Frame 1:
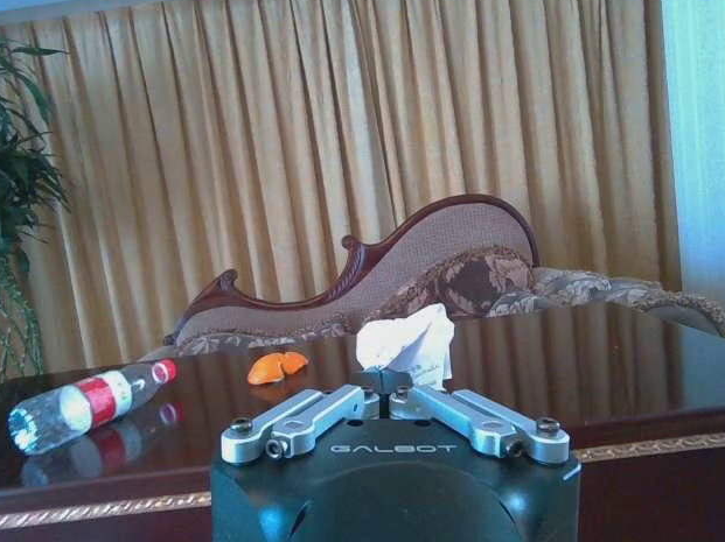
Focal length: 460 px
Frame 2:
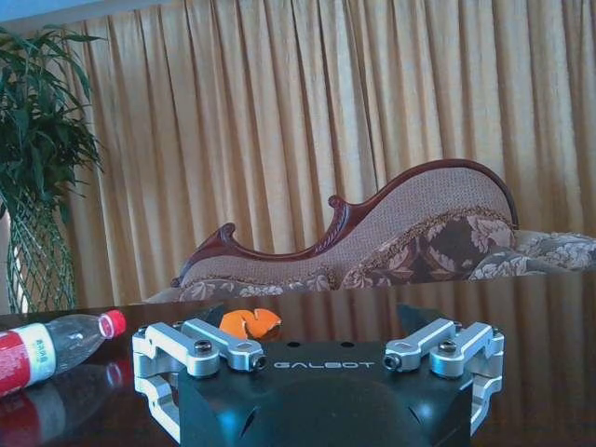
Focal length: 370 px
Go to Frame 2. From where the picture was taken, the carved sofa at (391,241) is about 153cm away.
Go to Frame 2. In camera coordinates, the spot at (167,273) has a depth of 254cm.
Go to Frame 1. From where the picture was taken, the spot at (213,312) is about 202cm away.
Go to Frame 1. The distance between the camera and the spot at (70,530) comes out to 45cm.
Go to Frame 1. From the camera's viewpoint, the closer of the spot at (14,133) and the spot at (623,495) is the spot at (623,495).
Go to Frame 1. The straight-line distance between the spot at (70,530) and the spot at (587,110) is 274cm.
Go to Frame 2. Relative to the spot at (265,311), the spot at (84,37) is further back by 144cm.
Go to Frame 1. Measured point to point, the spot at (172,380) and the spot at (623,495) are 62cm apart.
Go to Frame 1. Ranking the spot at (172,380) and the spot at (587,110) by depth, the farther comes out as the spot at (587,110).
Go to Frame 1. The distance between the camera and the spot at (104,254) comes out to 257cm.
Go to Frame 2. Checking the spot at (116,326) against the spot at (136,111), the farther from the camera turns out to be the spot at (136,111).
